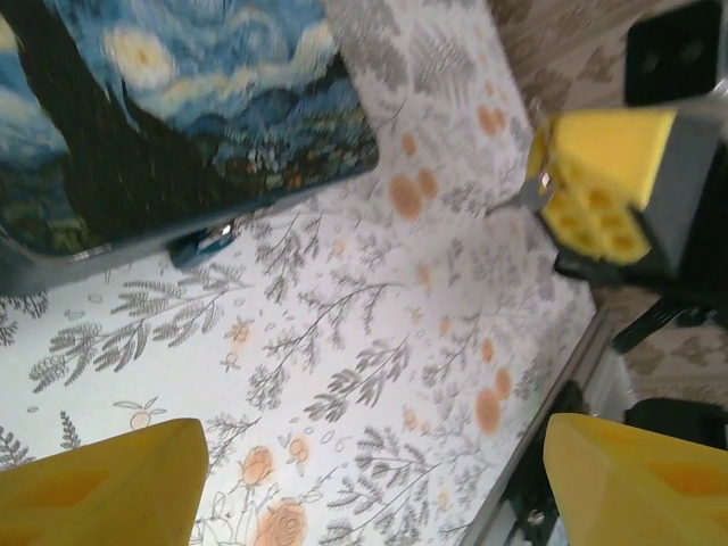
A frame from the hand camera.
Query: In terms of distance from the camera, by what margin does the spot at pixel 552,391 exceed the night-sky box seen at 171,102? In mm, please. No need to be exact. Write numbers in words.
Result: Three hundred thirty-two millimetres
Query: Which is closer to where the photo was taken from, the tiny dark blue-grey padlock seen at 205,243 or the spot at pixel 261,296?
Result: The tiny dark blue-grey padlock seen at 205,243
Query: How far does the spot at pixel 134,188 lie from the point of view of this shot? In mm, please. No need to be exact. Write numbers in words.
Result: One hundred forty-three millimetres
